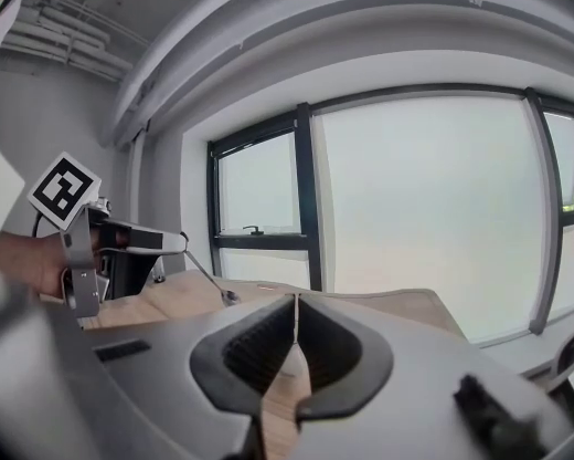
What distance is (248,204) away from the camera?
4.178 ft

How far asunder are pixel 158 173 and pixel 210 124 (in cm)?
76.4

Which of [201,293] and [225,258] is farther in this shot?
[225,258]

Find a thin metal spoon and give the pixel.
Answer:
(206,276)

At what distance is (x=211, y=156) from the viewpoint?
1340 mm

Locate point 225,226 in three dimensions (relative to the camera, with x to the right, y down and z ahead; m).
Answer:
(-0.533, -0.028, 1.413)

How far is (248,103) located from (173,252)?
41.84 inches

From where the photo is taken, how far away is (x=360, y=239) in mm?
940

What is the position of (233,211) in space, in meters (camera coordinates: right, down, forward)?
(-0.447, -0.147, 1.355)

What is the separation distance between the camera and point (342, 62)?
0.545m

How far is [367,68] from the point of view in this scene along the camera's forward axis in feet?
1.839

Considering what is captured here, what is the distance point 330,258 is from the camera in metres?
1.030

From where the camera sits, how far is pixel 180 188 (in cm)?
113.7

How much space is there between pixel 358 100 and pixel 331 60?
31.7 cm

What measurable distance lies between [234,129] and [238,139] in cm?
9.7

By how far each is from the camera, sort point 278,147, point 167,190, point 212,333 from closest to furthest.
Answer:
point 212,333 < point 278,147 < point 167,190

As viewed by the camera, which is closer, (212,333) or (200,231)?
(212,333)

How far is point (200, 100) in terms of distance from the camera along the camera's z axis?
1.003 m
